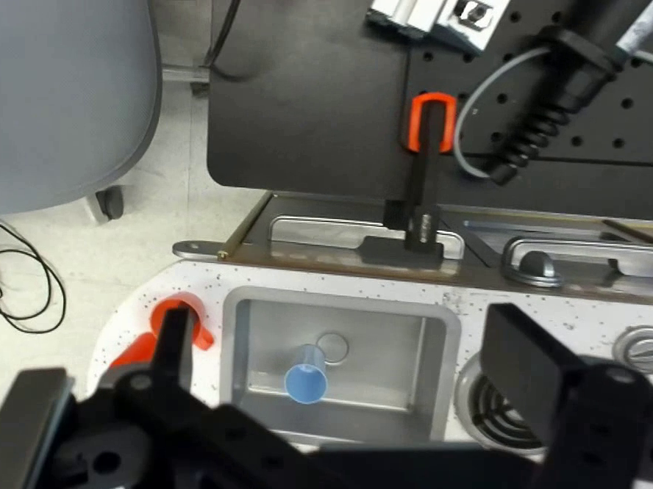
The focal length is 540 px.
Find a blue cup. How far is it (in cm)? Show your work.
Location: (305, 377)
Endpoints: (305, 345), (305, 404)
Size in pixels = 404 - 345 = 59 px
True size ≈ 7.4 cm
Depth = focal length × true size / size in pixels = 540 × 7.4 / 59 = 67.7 cm
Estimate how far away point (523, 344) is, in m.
0.140
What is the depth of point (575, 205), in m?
0.366
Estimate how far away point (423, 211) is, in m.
0.363
